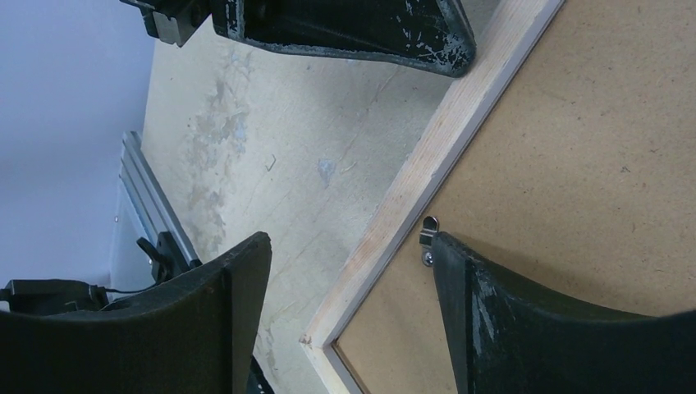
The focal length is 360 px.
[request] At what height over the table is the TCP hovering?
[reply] About 1.6 inches
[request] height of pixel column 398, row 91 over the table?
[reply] About 0.0 inches
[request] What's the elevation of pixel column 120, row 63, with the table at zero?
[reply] About 0.8 inches
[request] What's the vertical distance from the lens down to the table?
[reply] About 5.7 inches
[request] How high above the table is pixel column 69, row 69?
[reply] About 2.8 inches
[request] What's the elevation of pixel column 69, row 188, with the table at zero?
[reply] About 2.5 inches
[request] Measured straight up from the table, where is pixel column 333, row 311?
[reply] About 0.7 inches
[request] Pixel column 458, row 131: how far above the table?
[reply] About 0.8 inches
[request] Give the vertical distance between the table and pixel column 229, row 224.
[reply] About 0.0 inches
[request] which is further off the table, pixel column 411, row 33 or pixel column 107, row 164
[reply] Pixel column 411, row 33
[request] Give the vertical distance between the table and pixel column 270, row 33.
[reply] About 3.1 inches
